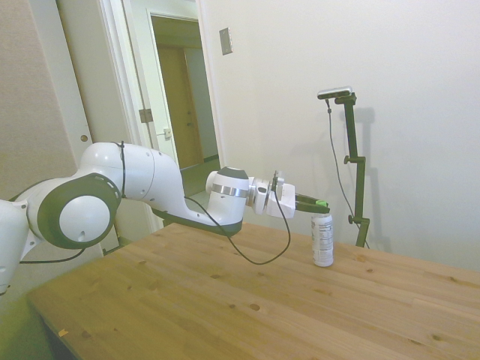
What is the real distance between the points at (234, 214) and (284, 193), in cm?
18.0
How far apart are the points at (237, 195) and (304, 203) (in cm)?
19.8
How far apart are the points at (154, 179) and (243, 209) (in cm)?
26.0
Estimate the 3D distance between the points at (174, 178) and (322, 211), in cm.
42.4
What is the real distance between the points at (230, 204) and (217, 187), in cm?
5.6
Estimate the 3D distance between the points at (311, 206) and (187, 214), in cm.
34.6
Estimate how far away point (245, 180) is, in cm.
75.3
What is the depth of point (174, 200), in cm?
64.0
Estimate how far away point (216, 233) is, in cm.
74.2
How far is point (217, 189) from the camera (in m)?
0.747
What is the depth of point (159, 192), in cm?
60.9
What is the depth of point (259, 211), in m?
0.784
